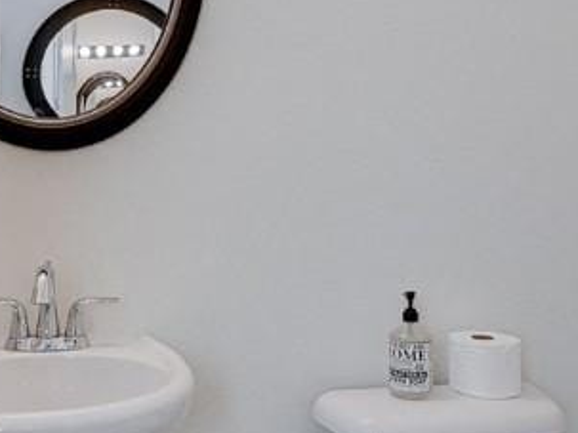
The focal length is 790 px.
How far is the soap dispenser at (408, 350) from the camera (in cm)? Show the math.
Opposite edges: (410, 289), (410, 398)
Real span ~ 19.5 cm
Span in the image = 398 - 289 = 109 px
Distance = focal length * real span / span in the image = 790 * 19.5 / 109 = 141.3 cm
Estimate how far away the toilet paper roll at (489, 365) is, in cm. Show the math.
Opposite edges: (447, 365), (522, 365)
Real span ~ 13.4 cm
Span in the image = 522 - 447 = 75 px
Distance = focal length * real span / span in the image = 790 * 13.4 / 75 = 141.1 cm
